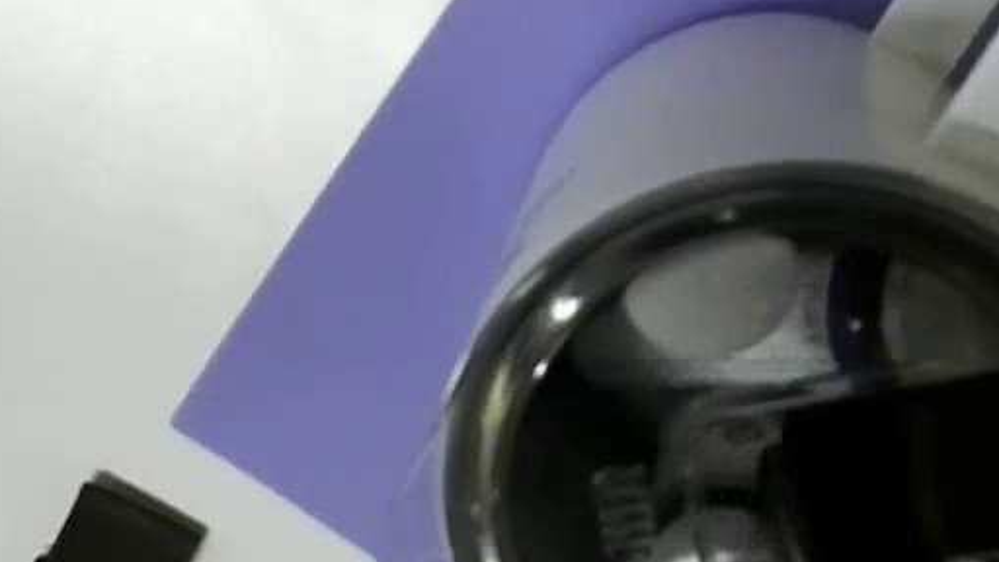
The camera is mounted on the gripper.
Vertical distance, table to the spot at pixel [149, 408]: 0.0 inches
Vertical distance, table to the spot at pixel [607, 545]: 3.8 inches
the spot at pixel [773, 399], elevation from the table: 3.7 inches
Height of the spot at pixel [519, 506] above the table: 3.9 inches
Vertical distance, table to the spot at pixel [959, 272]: 3.8 inches
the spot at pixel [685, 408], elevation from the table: 3.7 inches
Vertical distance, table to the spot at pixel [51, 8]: 0.0 inches
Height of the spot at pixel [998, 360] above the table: 3.6 inches
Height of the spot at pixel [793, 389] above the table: 3.6 inches
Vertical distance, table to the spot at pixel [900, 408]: 3.8 inches
